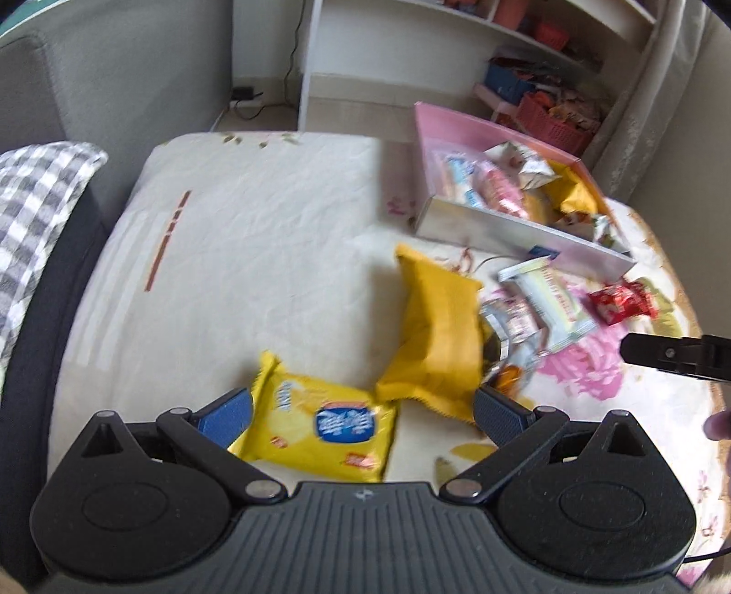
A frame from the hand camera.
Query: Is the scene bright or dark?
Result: Fairly bright.
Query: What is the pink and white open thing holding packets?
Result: A box.
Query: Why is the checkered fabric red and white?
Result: It's grey and white, not red.
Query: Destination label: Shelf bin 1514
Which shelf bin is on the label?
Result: The label says shelf bin 1514.
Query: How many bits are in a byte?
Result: Eight bits.
